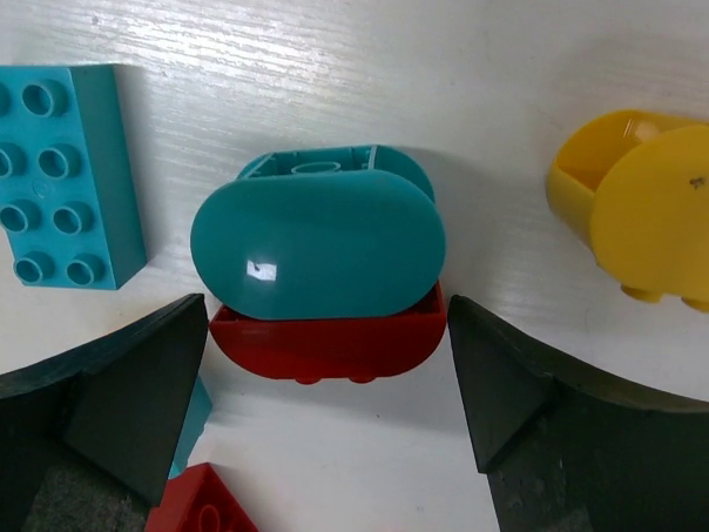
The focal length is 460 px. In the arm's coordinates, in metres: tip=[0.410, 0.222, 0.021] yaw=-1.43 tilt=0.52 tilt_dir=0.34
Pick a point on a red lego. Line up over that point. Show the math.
Red lego: pixel (360, 350)
Where the gripper would land: (325, 306)
Gap right in the picture ≈ 0.013 m
Gap up in the picture ≈ -0.001 m
Picture right, in the arm's axes = (cos(yaw), sin(yaw)) = (cos(-1.43), sin(-1.43)) = (0.140, -0.990)
Picture up, in the arm's axes = (-sin(yaw), cos(yaw)) = (0.990, 0.140)
Move = gap right × picture right + gap up × picture up = 0.013 × (0.140, -0.990) + (-0.001) × (0.990, 0.140) = (0.001, -0.013) m
New position = tip + move = (0.410, 0.222) + (0.001, -0.013) = (0.411, 0.209) m
Distance to move = √(0.001² + (-0.013)²) = 0.013 m
Lined up before the move (within 0.02 m)? 0.013 < 0.02, so yes
